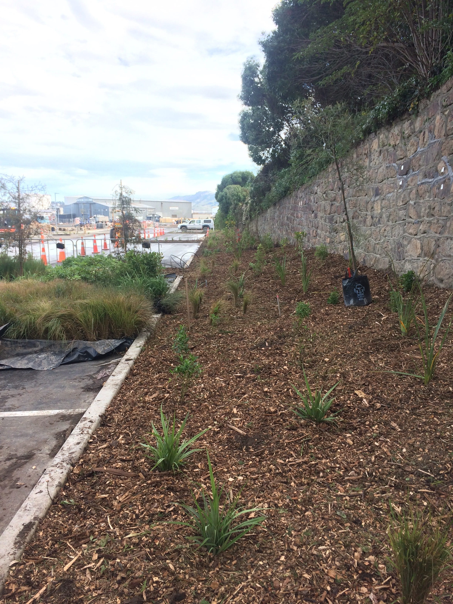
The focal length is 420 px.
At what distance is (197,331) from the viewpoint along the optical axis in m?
5.69

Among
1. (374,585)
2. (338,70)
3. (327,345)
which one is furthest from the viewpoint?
(338,70)

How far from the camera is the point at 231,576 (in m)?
1.87

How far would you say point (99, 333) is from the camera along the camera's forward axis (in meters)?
5.88

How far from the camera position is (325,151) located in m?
6.28

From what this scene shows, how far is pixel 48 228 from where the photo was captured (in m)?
14.6

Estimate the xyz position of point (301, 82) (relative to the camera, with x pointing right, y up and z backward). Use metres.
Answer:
(2.61, 7.60, -14.48)

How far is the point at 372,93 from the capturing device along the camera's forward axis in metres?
10.2

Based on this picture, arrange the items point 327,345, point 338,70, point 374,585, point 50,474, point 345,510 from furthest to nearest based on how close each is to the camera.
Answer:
1. point 338,70
2. point 327,345
3. point 50,474
4. point 345,510
5. point 374,585

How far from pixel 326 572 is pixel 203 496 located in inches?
24.8

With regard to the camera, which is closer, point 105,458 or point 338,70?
point 105,458

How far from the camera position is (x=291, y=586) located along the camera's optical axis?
1.80 meters

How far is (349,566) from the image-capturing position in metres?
1.86

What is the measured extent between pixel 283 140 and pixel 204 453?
1893 centimetres

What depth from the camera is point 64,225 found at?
60.7 m

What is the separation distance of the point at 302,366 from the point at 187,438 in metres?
1.41

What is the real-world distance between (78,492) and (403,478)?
6.29 feet

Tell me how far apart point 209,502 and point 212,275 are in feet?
28.8

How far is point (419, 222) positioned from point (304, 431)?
3.78 meters

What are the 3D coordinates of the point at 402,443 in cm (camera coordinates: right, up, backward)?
(111, -89, -265)

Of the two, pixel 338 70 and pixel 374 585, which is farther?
pixel 338 70

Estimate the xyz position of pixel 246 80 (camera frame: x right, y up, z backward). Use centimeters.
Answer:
(96, 1091, -2056)
